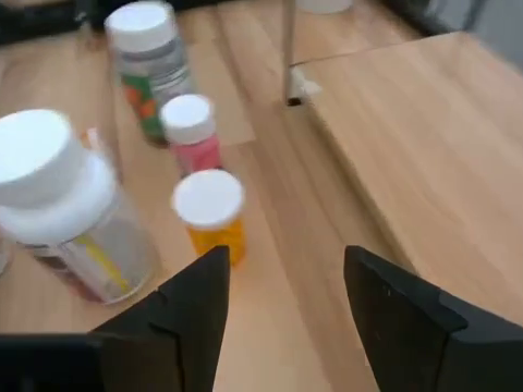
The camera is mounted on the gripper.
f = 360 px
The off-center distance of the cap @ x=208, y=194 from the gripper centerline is 43 mm left.
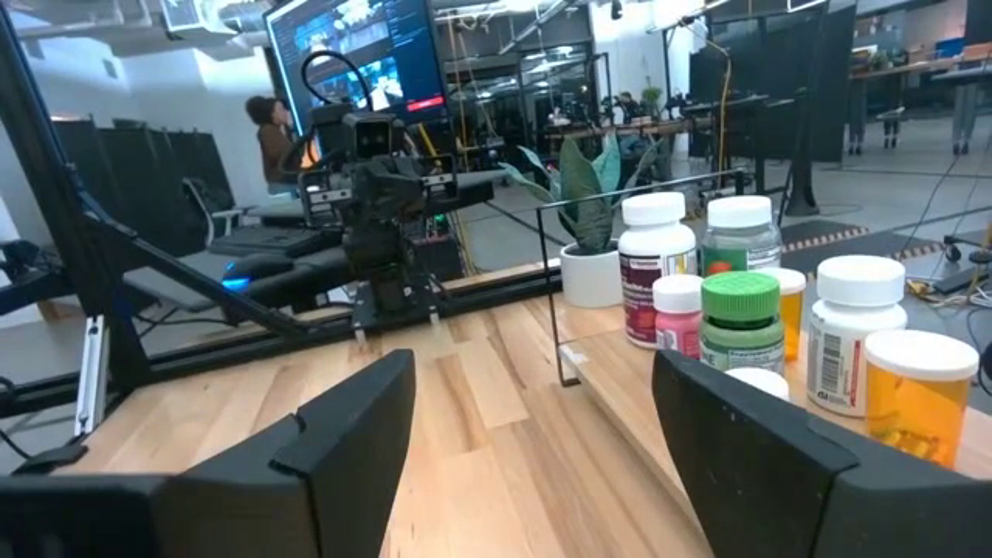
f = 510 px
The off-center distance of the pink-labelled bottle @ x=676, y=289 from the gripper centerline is 123 mm right.
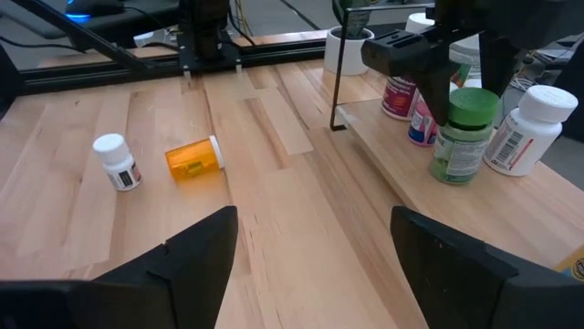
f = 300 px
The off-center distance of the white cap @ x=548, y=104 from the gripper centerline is 242 mm right.
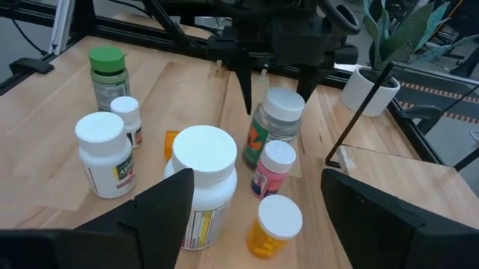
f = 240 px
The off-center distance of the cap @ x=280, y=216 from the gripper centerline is 30 mm right.
